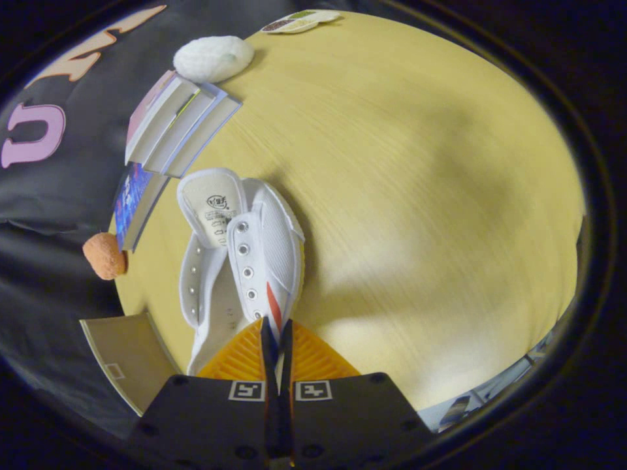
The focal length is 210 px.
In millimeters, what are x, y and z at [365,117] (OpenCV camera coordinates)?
(52, -123, 166)

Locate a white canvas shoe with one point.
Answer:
(241, 254)

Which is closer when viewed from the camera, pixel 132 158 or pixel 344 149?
pixel 344 149

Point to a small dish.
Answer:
[300,21]

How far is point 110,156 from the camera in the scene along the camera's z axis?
43.6 centimetres

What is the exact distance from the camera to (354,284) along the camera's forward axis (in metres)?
0.176

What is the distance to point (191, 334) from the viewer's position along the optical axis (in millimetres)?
275

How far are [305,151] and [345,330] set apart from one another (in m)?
0.195

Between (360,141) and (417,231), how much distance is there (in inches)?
3.88

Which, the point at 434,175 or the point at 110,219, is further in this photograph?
the point at 110,219

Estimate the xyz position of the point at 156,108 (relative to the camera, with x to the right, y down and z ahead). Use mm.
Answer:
(-206, -212, 185)

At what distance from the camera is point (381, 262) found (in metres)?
0.167

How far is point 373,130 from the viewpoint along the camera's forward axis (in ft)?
0.539

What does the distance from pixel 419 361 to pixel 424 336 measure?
1.21 inches

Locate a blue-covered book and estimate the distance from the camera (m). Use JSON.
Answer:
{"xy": [134, 202], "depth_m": 0.311}

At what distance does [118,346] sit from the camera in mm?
215

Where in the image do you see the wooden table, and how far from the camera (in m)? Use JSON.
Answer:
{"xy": [411, 196], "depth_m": 0.156}

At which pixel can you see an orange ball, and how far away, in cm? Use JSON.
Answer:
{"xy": [104, 256], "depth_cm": 34.8}

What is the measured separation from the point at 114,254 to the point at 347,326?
57.1cm

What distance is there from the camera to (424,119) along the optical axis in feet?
0.469

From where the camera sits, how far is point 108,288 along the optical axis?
1.775 ft
